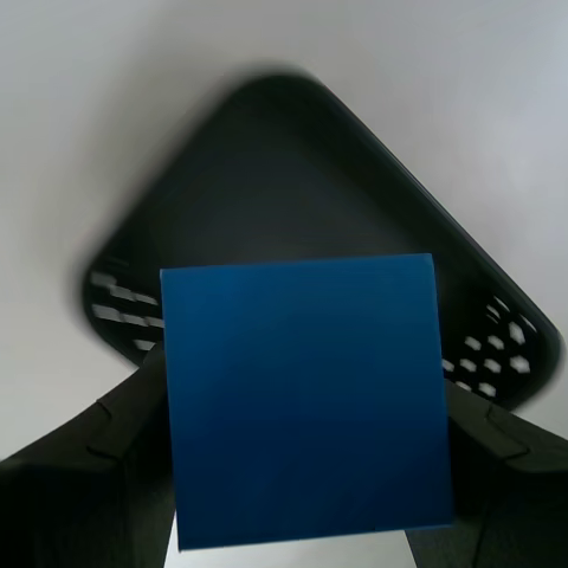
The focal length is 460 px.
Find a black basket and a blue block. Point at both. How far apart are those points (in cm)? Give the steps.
Black basket: pixel (295, 178), depth ≈ 23.5 cm
Blue block: pixel (305, 356), depth ≈ 6.9 cm
Offset in the image plane ≈ 6.8 cm
Depth offset = 23.5 - 6.9 = 16.6 cm
Total distance = sqrt(offset in the image plane^2 + depth offset^2) = sqrt(6.8^2 + 16.6^2) = 17.9 cm
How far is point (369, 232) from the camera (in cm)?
24.5
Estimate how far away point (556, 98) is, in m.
0.222
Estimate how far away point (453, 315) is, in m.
0.259
